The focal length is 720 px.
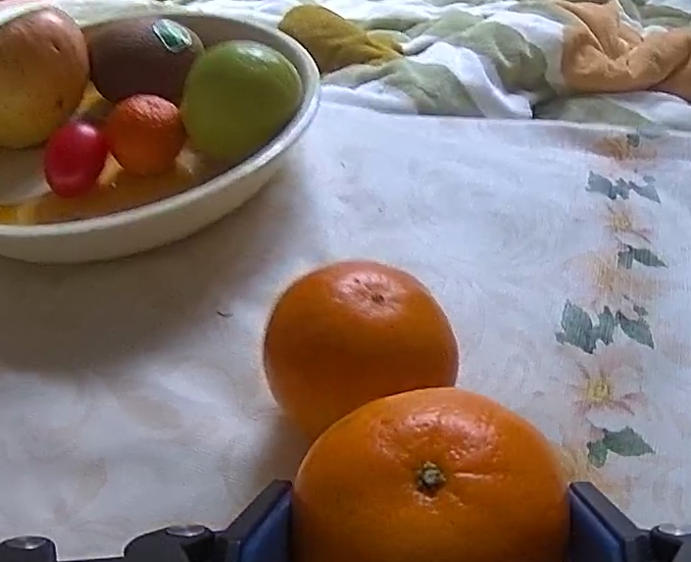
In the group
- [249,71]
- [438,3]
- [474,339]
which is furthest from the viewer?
[438,3]

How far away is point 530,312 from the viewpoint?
0.869ft

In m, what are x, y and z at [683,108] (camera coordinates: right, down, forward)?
(0.374, -0.199, 0.743)

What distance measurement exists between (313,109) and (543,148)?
4.89 inches

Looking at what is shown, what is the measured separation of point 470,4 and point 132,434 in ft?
2.717

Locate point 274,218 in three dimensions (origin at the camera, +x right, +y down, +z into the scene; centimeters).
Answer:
(-2.9, -2.6, 30.3)

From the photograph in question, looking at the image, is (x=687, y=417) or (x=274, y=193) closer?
(x=687, y=417)

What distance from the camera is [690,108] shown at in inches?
29.42

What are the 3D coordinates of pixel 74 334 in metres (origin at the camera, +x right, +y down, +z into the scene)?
(-0.100, 0.019, 0.256)

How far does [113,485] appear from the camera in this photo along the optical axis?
0.694 feet

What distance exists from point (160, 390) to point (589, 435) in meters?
0.142

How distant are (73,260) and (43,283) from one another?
0.020 meters

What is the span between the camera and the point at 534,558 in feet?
0.361

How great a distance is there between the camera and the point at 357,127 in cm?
35.8

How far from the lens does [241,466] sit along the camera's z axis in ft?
0.713

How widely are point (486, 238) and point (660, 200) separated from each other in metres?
0.093

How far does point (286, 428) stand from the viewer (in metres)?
0.228

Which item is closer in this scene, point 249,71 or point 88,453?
point 88,453

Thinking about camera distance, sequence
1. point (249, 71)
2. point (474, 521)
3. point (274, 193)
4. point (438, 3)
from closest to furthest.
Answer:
point (474, 521)
point (249, 71)
point (274, 193)
point (438, 3)

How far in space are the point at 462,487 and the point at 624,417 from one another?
138mm

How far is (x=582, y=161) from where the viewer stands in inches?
13.52

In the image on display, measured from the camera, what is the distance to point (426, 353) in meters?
0.202

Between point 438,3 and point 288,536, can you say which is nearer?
point 288,536
